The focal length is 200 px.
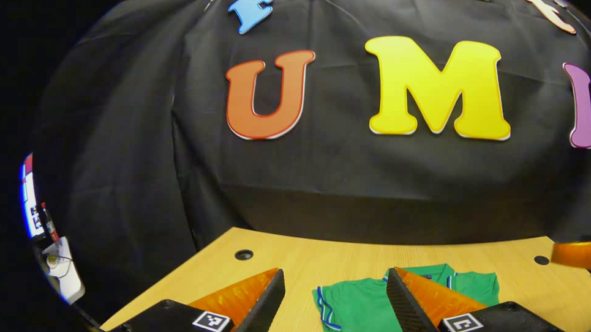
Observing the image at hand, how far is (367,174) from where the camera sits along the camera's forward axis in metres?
0.450

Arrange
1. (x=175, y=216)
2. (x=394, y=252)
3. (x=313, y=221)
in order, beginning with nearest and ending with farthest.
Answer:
1. (x=394, y=252)
2. (x=313, y=221)
3. (x=175, y=216)

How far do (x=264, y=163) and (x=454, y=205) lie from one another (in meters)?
0.540

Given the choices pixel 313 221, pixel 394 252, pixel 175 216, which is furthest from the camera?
pixel 175 216

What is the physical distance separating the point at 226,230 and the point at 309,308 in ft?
1.518

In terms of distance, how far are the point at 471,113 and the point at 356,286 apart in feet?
1.776

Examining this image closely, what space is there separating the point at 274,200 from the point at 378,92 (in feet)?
1.390

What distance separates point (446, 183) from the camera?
385mm

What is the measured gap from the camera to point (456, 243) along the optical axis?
1.331 feet

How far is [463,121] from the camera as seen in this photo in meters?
0.336

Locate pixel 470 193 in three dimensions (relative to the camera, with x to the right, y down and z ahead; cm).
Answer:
(46.8, 8.2, 37.0)

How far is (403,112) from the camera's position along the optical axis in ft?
1.270

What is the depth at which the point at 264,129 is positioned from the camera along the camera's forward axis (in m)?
0.514

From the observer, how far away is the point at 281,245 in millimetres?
514

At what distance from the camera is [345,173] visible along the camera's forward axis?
0.466 metres

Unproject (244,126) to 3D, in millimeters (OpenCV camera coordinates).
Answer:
(-146, -126, 534)

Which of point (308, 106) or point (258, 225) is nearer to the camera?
point (308, 106)

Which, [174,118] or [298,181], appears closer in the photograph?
[298,181]

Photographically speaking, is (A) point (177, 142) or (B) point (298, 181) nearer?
(B) point (298, 181)

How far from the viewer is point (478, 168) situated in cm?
34.8

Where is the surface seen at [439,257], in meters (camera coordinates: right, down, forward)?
(0.353, 0.263, 0.341)

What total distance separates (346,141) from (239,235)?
1.477 feet

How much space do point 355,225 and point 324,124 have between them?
12.52 inches
